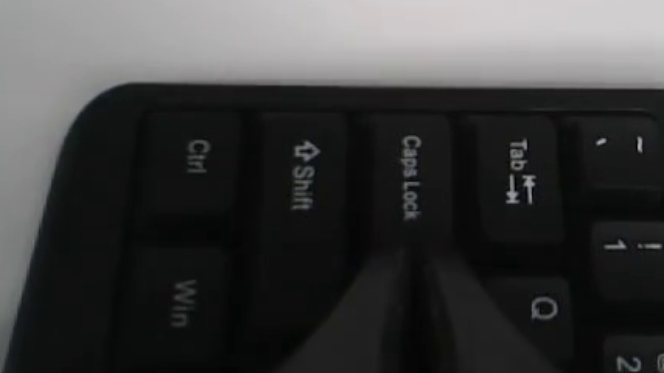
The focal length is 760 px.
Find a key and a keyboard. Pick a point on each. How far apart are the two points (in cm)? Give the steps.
Key: at (411, 146), depth ≈ 13.5 cm
Keyboard: at (643, 229), depth ≈ 13.2 cm
Offset across the image ≈ 4.2 cm
Depth offset = 13.5 - 13.2 = 0.3 cm
Distance = sqrt(offset across the image^2 + depth offset^2) = sqrt(4.2^2 + 0.3^2) = 4.2 cm
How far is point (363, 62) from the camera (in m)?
0.163
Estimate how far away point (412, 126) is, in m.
0.137
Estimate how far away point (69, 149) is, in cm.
13.8
